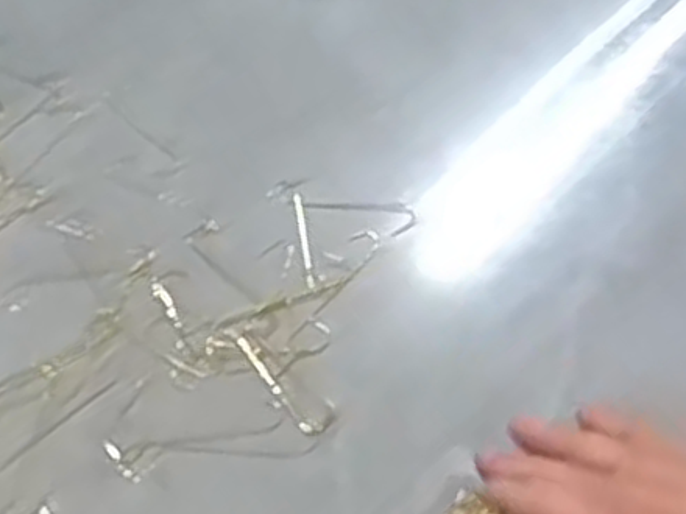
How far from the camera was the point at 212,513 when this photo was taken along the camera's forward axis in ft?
1.356

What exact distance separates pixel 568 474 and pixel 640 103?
0.197 m

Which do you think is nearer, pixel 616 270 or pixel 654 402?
pixel 654 402

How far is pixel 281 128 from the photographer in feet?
1.643

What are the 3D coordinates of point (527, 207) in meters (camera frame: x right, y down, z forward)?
(0.083, -0.022, 0.457)

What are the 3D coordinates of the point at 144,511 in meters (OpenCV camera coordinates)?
(-0.070, 0.094, 0.419)

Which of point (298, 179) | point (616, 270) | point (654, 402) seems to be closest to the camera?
point (654, 402)

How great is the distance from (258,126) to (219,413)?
0.142m

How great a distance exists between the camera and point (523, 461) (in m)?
0.363

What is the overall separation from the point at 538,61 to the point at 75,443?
260mm

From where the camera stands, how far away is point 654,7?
48.2 centimetres

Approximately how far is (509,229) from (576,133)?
5.9 cm

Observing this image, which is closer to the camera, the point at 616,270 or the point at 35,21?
the point at 616,270

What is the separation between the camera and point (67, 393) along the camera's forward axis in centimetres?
45.2

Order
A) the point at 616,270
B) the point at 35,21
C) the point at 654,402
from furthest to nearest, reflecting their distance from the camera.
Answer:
the point at 35,21 → the point at 616,270 → the point at 654,402

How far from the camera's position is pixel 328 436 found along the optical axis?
0.419 metres

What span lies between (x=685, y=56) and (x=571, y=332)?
0.156 meters

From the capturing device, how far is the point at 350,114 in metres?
0.501

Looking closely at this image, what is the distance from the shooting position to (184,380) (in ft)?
1.457

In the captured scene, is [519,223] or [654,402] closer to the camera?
[654,402]

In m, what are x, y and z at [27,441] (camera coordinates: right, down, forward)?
(-0.118, 0.070, 0.444)

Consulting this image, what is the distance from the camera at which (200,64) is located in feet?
1.735

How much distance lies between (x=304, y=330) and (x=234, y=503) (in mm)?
73
